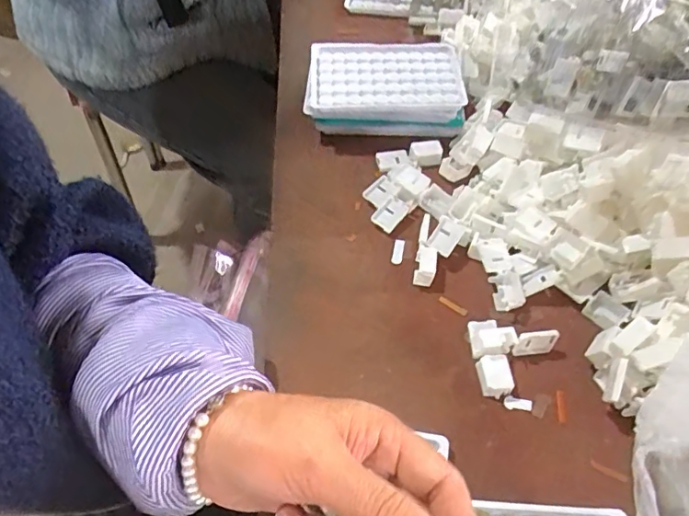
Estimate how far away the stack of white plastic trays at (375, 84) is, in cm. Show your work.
Edges: (304, 95), (467, 95)
Physical size ≈ 14.5 cm
Size in the image = 467 - 304 = 163 px
Focal length ≈ 520 px
Distance = focal length · physical size / size in the image = 520 · 14.5 / 163 = 46.3 cm
